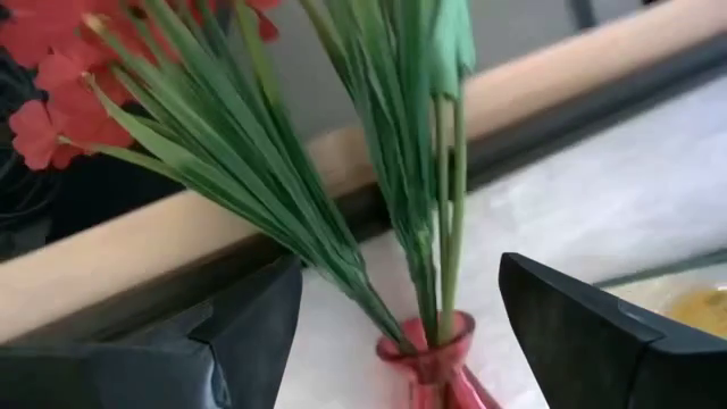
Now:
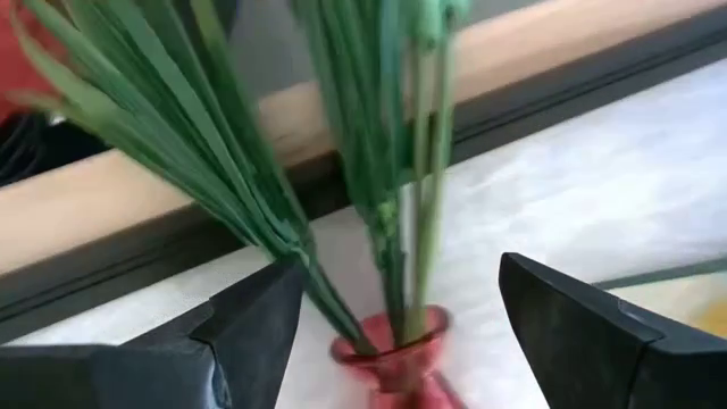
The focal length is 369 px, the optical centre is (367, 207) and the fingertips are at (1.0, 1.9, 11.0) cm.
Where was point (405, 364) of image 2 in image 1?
[438, 360]
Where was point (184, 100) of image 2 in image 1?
[264, 150]
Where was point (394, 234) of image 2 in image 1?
[427, 253]
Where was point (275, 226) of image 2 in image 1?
[338, 250]
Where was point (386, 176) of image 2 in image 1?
[417, 206]
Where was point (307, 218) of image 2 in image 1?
[355, 241]
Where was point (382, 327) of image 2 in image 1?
[418, 330]
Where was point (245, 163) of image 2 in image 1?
[310, 197]
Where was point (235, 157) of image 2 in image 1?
[304, 194]
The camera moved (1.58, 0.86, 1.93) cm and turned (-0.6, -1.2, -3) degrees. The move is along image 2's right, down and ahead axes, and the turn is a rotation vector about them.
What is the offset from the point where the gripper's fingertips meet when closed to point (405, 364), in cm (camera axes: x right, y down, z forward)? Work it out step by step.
In image 1: (438, 360)
Lens distortion: small
Corrected for the turn = (438, 360) rotated by (0.6, 1.2, 3) degrees = (438, 360)
Disparity in x = 438 - 405 = 33 px
Pixels from centre = 438 - 367 = 71 px
Depth = (focal length · move right - pixels from centre · move ahead) / disparity = (369 · 1.58 - 71 · 1.93) / 33 = (583.02 - 137.03) / 33 = 445.99 / 33 = 13.5 cm
Right of the camera = (x - centre x) · depth / focal length = (405 - 367) · 13.5 / 369 = 1.4 cm
Down from the camera = (y - centre y) · depth / focal length = (364 - 207) · 13.5 / 369 = 5.7 cm
Offset = (right, down, depth) - fingertips = (1.4, 5.7, 13.5) - (1.0, 1.9, 11.0) = (0.4, 3.8, 2.5) cm
Would closing now pinch that exact spot? no
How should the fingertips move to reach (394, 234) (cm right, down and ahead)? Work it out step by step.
In image 1: (427, 253)
Lens distortion: small
Corrected for the turn = (427, 253) rotated by (0.6, 1.2, 3) degrees = (432, 253)
Disparity in x = 432 - 394 = 38 px
Pixels from centre = 432 - 367 = 65 px
Depth = (focal length · move right - pixels from centre · move ahead) / disparity = (369 · 1.58 - 65 · 1.93) / 38 = (583.02 - 125.45) / 38 = 457.57 / 38 = 12.0 cm
Right of the camera = (x - centre x) · depth / focal length = (394 - 367) · 12.0 / 369 = 0.9 cm
Down from the camera = (y - centre y) · depth / focal length = (234 - 207) · 12.0 / 369 = 0.9 cm
Offset = (right, down, depth) - fingertips = (0.9, 0.9, 12.0) - (1.0, 1.9, 11.0) = (-0.1, -1.0, 1.0) cm
Would closing now pinch that exact spot? maybe
